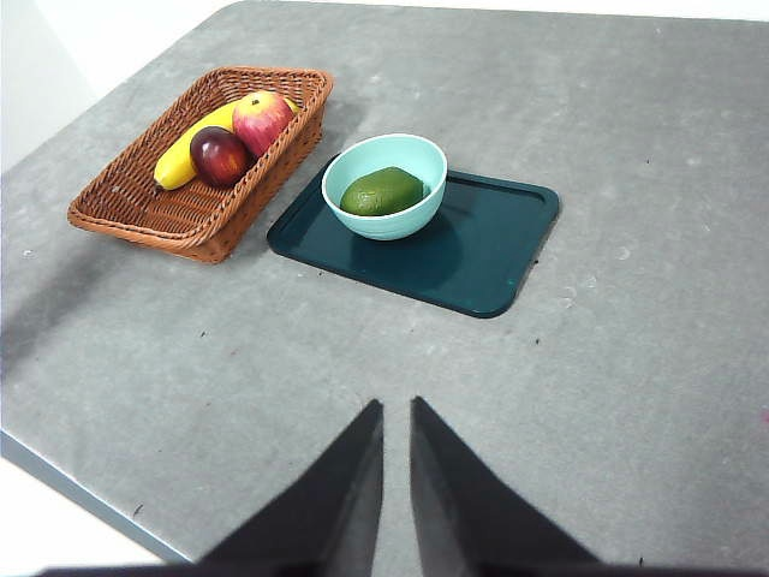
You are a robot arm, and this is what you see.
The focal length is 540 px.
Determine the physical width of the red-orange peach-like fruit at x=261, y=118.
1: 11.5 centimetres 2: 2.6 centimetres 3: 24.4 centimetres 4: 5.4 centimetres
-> 4: 5.4 centimetres
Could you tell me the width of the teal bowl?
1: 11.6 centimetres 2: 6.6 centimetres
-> 1: 11.6 centimetres
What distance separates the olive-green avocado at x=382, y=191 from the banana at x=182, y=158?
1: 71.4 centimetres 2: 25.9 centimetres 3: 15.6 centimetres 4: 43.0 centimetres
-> 2: 25.9 centimetres
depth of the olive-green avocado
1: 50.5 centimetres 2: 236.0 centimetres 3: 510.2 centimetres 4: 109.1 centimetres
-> 1: 50.5 centimetres
